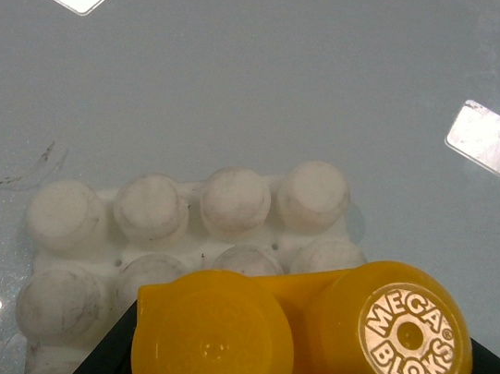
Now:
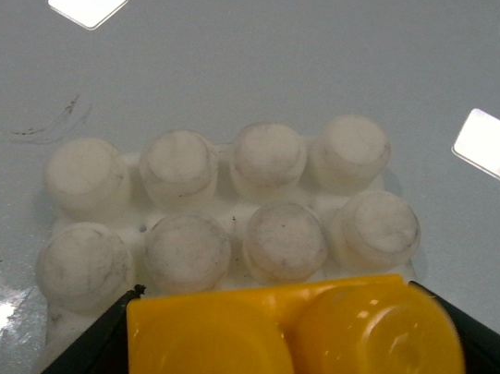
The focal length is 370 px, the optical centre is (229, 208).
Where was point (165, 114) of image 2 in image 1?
[144, 149]
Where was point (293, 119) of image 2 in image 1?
[266, 155]
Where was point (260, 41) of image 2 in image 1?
[239, 74]
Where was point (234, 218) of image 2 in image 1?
[203, 255]
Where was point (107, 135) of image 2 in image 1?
[88, 168]
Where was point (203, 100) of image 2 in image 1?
[181, 134]
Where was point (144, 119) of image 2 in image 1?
[124, 153]
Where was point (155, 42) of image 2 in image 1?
[138, 75]
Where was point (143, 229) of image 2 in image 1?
[118, 265]
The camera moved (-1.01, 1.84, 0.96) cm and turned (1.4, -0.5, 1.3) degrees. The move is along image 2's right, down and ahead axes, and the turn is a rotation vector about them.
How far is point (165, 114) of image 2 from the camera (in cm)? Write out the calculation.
In image 1: (144, 149)
Lens distortion: small
Corrected for the turn = (144, 149) rotated by (-1.4, 0.5, -1.3) degrees = (146, 160)
Parallax in y = 160 - 114 = 46 px
Pixels from centre = 160 - 208 = -48 px
Depth = (focal length * move down - pixels from centre * move ahead) / parallax = (370 * 1.84 - (-48) * 0.96) / 46 = (680.8 - (-46.08)) / 46 = 726.88 / 46 = 15.8 cm
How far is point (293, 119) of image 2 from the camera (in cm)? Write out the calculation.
In image 1: (266, 155)
Lens distortion: small
Corrected for the turn = (266, 155) rotated by (-1.4, 0.5, -1.3) degrees = (268, 163)
Parallax in y = 163 - 119 = 44 px
Pixels from centre = 163 - 208 = -45 px
Depth = (focal length * move down - pixels from centre * move ahead) / parallax = (370 * 1.84 - (-45) * 0.96) / 44 = (680.8 - (-43.2)) / 44 = 724 / 44 = 16.5 cm
